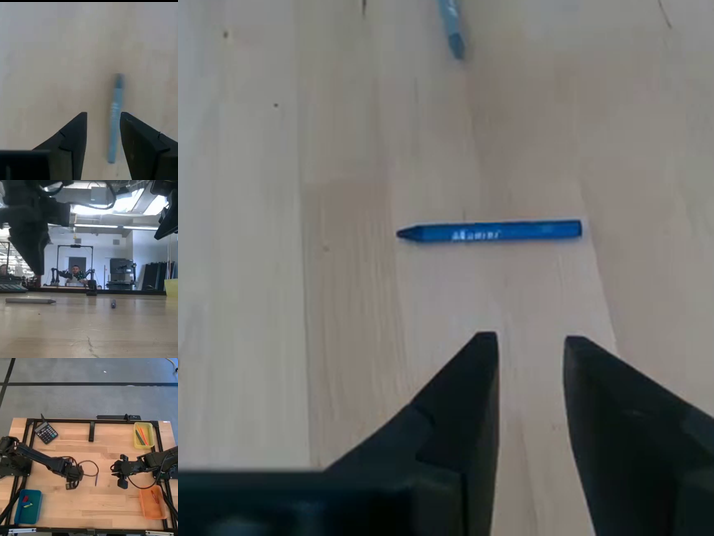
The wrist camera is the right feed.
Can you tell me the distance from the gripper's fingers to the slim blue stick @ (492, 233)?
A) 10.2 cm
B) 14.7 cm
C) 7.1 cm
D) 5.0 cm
B) 14.7 cm
